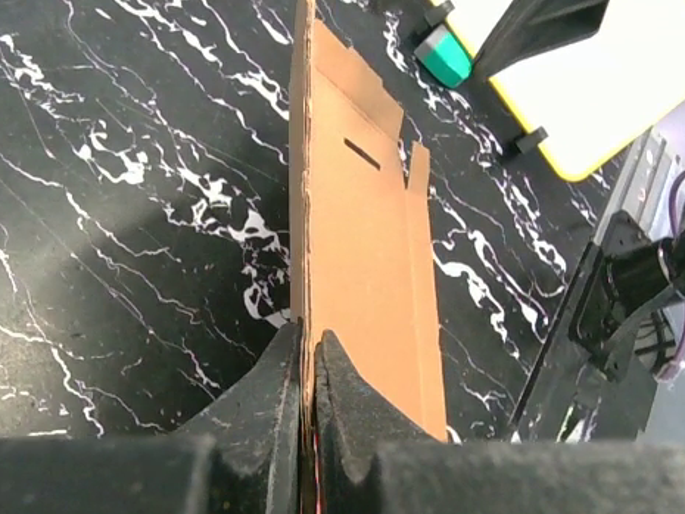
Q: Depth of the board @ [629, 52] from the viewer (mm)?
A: The depth is 562 mm.
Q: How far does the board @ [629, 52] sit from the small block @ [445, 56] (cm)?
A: Looks like 18.1 cm.
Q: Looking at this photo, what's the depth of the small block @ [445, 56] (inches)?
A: Looks like 21.2 in.
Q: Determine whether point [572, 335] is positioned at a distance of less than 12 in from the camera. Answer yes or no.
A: no
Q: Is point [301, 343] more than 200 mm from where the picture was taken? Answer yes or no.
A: no
